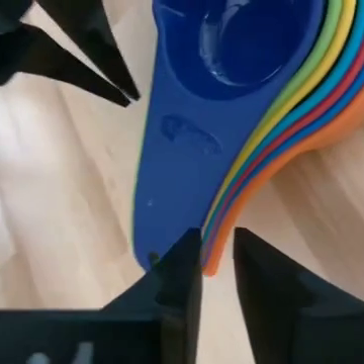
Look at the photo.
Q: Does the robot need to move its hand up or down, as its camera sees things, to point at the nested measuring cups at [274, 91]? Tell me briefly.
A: Up, as the camera sees it.
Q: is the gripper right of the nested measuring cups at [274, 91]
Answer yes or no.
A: no
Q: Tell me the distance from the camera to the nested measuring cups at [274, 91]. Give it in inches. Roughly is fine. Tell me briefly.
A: Looks like 4 inches.
